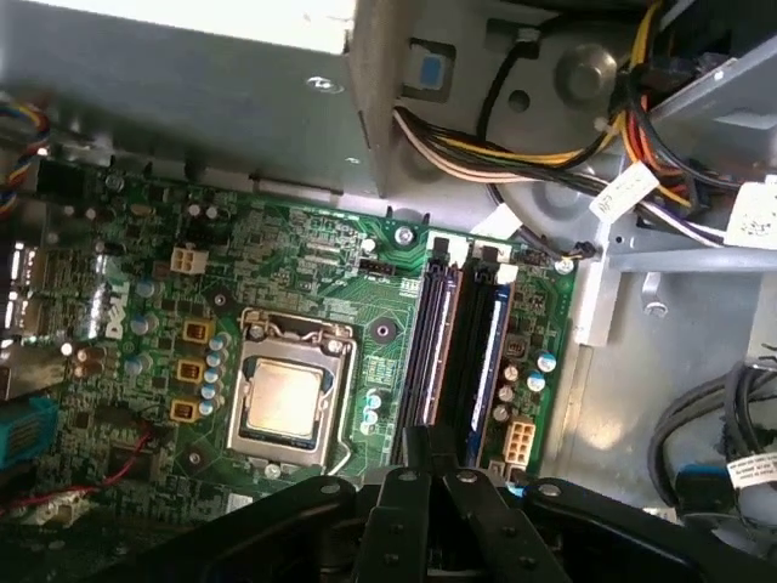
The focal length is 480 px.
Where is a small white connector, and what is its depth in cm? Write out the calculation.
Pixel: (521, 439)
Endpoints: (513, 467), (522, 422)
Span in the image = √((522 − 513)² + (467 − 422)²) = 46 px
Actual span ≈ 2.0 cm
Distance = focal length × actual span ÷ span in the image = 480 × 2.0 ÷ 46 = 20.9 cm
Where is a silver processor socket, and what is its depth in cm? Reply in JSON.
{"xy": [289, 398], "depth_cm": 21.3}
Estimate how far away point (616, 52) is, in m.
0.216
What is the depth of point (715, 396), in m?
0.219
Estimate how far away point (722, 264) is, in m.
0.138
